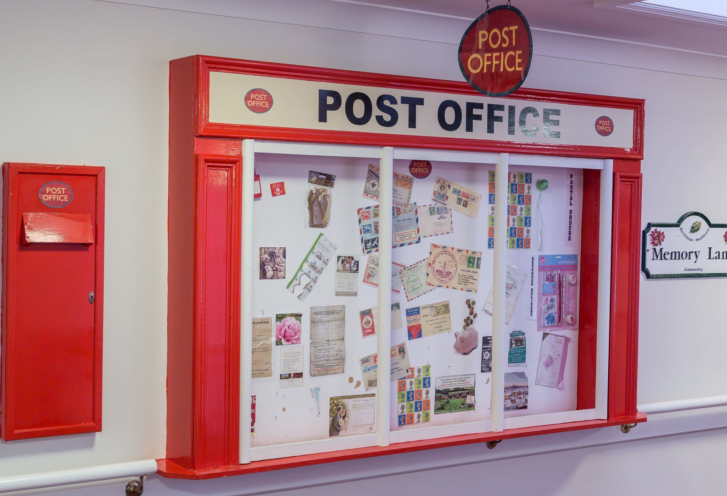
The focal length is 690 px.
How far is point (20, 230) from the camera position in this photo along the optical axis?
2.57 meters

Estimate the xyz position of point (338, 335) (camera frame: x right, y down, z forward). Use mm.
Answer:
(-114, 398, 3171)

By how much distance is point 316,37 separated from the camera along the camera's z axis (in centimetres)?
311

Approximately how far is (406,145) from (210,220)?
3.13ft

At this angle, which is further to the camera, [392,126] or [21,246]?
[392,126]

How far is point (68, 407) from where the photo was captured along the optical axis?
268cm

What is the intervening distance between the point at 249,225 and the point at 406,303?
90cm

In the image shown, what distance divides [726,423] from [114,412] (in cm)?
361

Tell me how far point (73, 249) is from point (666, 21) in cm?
294

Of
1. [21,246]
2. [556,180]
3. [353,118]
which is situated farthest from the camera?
[556,180]

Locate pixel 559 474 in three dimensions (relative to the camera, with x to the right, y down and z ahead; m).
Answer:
(1.08, 1.24, 3.83)

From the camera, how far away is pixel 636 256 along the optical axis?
3.68m

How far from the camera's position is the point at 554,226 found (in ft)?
12.1

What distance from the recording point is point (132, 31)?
279cm

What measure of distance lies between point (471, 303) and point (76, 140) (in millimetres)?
1956

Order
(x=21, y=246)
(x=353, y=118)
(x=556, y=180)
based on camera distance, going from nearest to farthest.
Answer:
(x=21, y=246)
(x=353, y=118)
(x=556, y=180)

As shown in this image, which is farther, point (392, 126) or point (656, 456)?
point (656, 456)

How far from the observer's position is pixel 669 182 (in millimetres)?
4019

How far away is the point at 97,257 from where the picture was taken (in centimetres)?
271

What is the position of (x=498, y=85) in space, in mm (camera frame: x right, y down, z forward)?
(520, -626, 2681)

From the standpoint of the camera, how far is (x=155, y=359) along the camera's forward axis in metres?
2.90

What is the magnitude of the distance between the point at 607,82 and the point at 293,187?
6.34 feet

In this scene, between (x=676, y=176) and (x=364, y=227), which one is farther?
(x=676, y=176)
